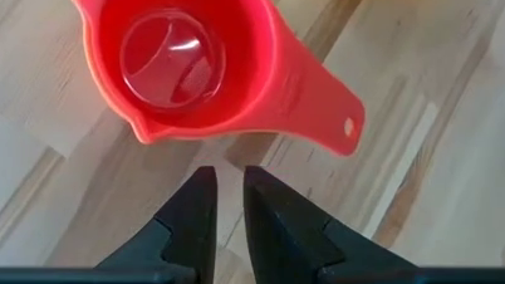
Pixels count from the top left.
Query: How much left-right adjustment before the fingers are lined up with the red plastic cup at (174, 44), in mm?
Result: left 22
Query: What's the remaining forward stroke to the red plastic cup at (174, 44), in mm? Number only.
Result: 118
